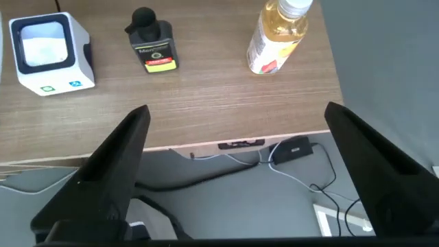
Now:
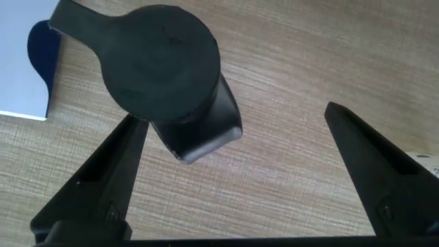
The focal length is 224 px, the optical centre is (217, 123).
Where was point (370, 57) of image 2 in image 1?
[222, 18]
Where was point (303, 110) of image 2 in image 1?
[202, 47]
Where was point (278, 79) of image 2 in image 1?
[186, 39]
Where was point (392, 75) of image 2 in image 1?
[234, 21]
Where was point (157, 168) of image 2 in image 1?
[149, 90]
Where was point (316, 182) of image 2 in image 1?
[220, 73]
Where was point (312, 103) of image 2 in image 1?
[205, 43]
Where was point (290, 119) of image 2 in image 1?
[198, 52]
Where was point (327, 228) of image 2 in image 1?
[232, 89]
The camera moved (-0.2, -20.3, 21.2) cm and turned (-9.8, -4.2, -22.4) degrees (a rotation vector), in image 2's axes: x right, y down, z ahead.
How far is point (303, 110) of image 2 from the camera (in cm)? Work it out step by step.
In image 1: (202, 47)
Lens distortion: small
Corrected for the turn = (202, 47) rotated by (9.8, 4.2, 22.4) degrees = (258, 5)
Parallax in y = 5 - 110 = -105 px
Pixels from centre = 5 - 123 = -118 px
Depth = (focal length × move down - pixels from centre × move ahead) / parallax = (224 × (-20.3) - (-118) × 21.2) / (-105) = (-4547.2 - (-2501.6)) / (-105) = -2045.6 / (-105) = 19.5 cm
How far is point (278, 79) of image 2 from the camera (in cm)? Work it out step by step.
In image 1: (186, 39)
Lens distortion: small
Corrected for the turn = (186, 39) rotated by (9.8, 4.2, 22.4) degrees = (245, -10)
Parallax in y = -10 - 79 = -89 px
Pixels from centre = -10 - 123 = -133 px
Depth = (focal length × move down - pixels from centre × move ahead) / parallax = (224 × (-20.3) - (-133) × 21.2) / (-89) = (-4547.2 - (-2819.6)) / (-89) = -1727.6 / (-89) = 19.4 cm
